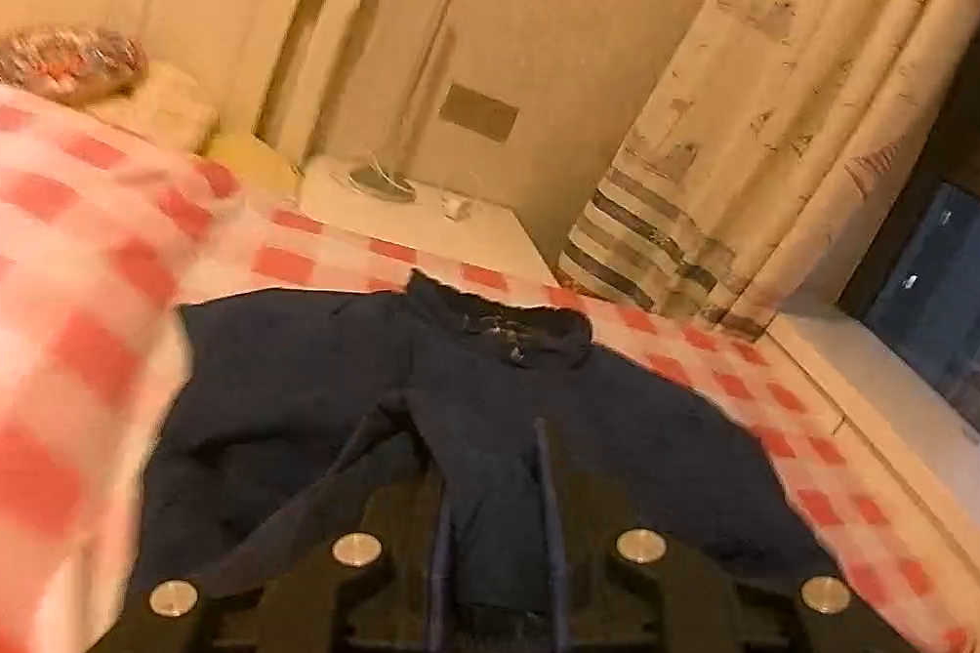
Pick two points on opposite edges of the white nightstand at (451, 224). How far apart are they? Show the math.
Physical size ≈ 57.5 cm
Edge pixels: (303, 183), (536, 249)
Size in the image = sqrt((536 - 303)^2 + (249 - 183)^2) = 242 px
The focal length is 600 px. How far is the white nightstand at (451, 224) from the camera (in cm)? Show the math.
Depth = focal length * physical size / size in the image = 600 * 57.5 / 242 = 142.6 cm
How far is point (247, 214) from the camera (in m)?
0.628
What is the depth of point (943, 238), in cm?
128.5
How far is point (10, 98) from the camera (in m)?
0.468
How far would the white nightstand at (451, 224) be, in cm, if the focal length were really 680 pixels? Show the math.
Depth = focal length * physical size / size in the image = 680 * 57.5 / 242 = 161.6 cm
